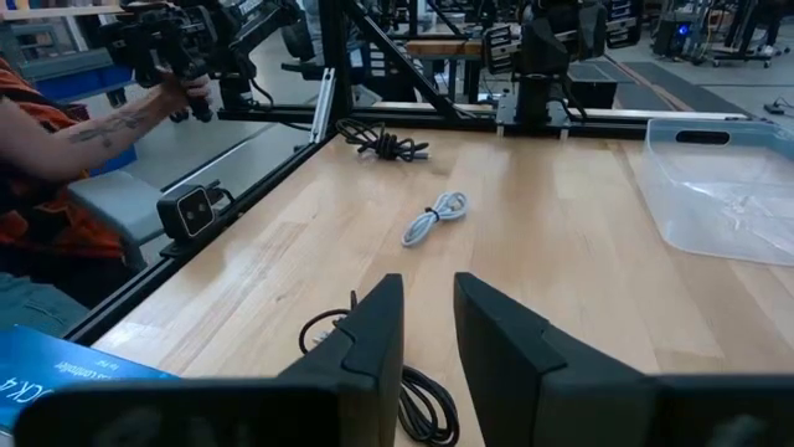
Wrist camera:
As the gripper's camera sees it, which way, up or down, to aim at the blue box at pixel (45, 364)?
Per the wrist feed, pointing the jaws at the blue box at pixel (45, 364) needs a move down.
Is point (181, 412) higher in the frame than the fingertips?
No.
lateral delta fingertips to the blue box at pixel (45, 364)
To line the gripper up with the blue box at pixel (45, 364), it needs to move 203 mm to the left.
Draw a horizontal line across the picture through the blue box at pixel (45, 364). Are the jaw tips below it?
No.
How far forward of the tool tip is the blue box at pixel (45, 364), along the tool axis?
The along-axis distance from the fingertips to the blue box at pixel (45, 364) works out to 80 mm.
